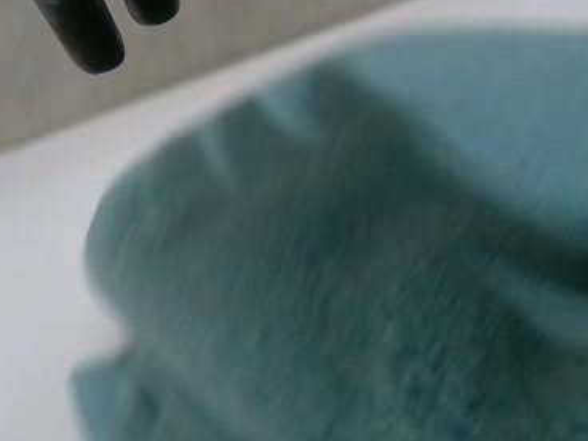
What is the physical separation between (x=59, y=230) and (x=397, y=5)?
17.58 inches

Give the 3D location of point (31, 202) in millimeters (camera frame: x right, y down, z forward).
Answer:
(-210, -15, 521)

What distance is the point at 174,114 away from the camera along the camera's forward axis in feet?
1.95

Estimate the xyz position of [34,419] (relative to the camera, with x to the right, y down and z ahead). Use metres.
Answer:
(-0.138, 0.106, 0.345)

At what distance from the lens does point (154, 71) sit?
0.64 m

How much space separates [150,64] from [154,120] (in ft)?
0.26

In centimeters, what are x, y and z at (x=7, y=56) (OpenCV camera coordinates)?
(-25.9, -14.9, 58.9)

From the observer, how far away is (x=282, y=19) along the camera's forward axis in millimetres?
669

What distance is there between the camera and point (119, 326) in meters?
0.39

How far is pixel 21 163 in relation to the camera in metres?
0.58

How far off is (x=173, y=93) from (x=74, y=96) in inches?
3.65

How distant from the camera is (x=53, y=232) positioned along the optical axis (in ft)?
1.57

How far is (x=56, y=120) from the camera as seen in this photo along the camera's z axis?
0.62 m

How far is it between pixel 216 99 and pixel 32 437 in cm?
34.9

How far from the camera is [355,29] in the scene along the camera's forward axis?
0.67 metres

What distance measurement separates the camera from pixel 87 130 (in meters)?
0.61
